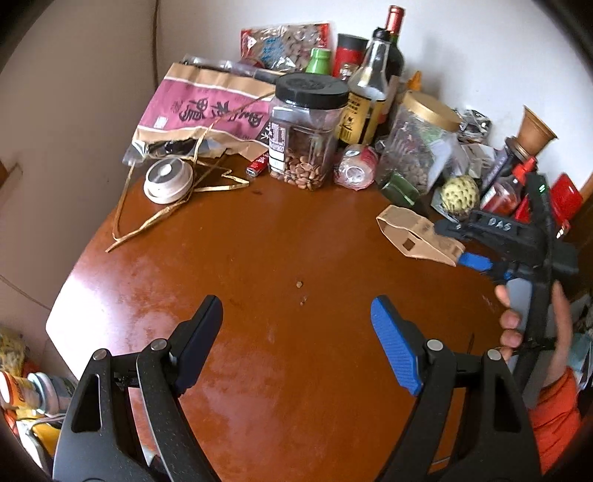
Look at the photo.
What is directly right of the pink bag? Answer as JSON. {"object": "clear jar of nuts with a black lid"}
From where the camera sits, does the white round disc at (169, 180) lie nearer than the pink paper bag at (208, 108)? Yes
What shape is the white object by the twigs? It is round, like a short, thick disc.
Quick one: depth of the point at (341, 251)? [millimetres] 273 mm
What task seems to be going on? Someone seems to be using hand-held grippers to handle or tidy items on a cluttered table.
